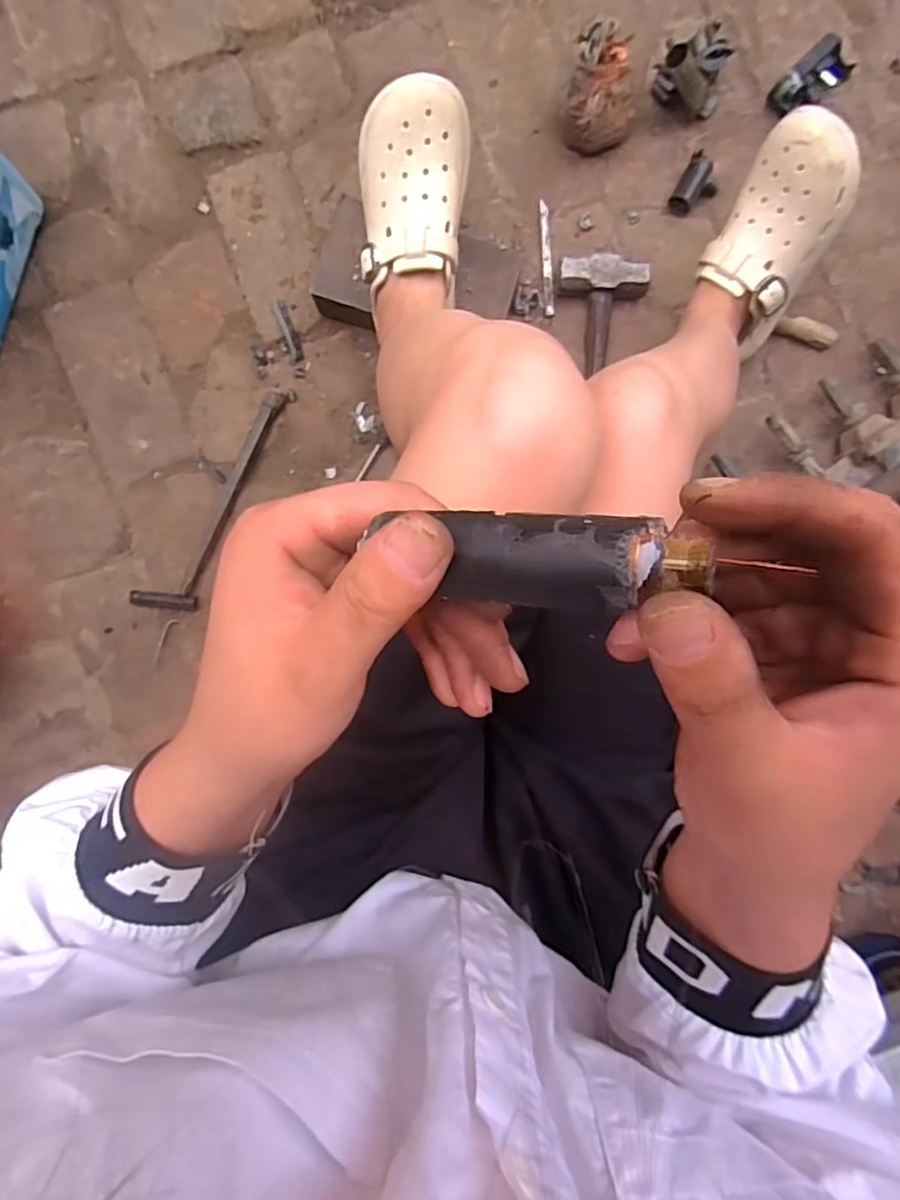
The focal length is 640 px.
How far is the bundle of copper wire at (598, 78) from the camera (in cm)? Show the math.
Edge pixels: (613, 18), (588, 156)
Physical size ~ 15.9 cm
Size in pixels = sqrt((613 - 588)**2 + (156 - 18)**2) = 140 px
Distance = focal length * physical size / size in pixels = 640 * 15.9 / 140 = 72.7 cm
